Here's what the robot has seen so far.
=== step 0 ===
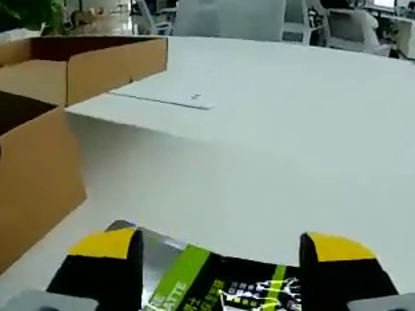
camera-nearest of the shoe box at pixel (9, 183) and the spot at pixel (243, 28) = The shoe box at pixel (9, 183).
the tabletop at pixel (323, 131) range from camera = 13.4 inches.
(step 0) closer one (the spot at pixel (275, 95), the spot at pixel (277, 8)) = The spot at pixel (275, 95).
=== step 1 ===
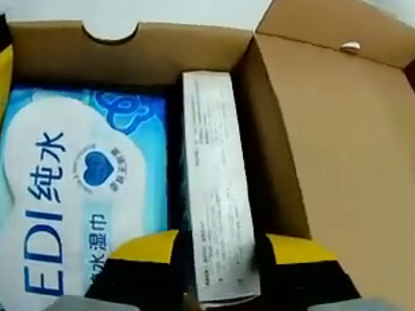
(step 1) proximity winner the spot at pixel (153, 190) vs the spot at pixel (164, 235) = The spot at pixel (164, 235).
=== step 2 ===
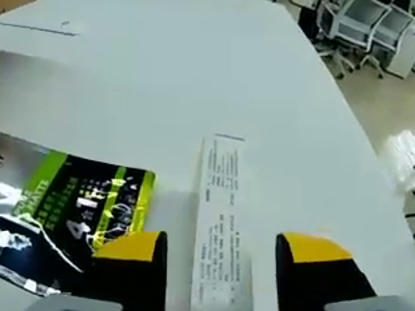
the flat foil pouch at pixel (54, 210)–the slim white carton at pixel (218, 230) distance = 5.0 inches.
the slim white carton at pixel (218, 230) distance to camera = 4.5 inches.
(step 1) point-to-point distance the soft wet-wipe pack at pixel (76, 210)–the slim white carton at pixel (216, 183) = 2.5 inches.
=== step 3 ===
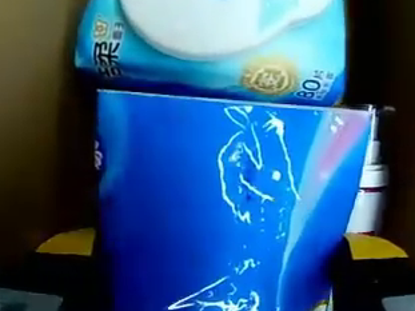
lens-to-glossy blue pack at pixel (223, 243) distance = 3.4 inches.
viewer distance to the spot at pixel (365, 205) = 4.6 inches.
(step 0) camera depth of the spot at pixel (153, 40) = 11.0 inches.
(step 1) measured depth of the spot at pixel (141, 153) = 5.1 inches.
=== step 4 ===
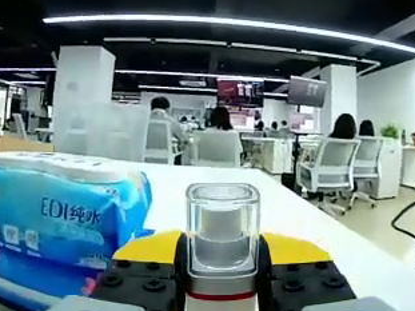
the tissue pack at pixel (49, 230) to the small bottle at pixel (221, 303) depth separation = 2.1 inches.
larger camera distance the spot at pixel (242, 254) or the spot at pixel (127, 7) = The spot at pixel (127, 7).
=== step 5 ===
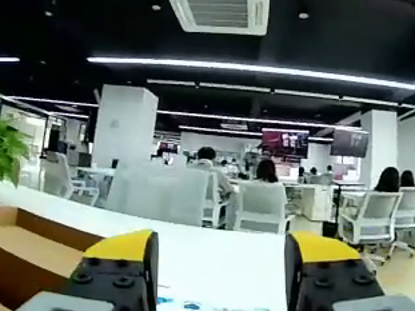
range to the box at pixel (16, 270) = 12.4 inches.
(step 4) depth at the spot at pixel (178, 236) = 4.4 inches.
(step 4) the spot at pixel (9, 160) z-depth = 6.3 inches.
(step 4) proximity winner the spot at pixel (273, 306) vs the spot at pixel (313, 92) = The spot at pixel (273, 306).
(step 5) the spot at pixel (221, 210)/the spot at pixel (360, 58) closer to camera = The spot at pixel (221, 210).
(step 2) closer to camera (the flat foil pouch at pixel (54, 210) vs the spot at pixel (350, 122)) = The flat foil pouch at pixel (54, 210).
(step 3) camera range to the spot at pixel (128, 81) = 3.4 inches.
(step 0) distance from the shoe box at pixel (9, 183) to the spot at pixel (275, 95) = 15.8 inches.
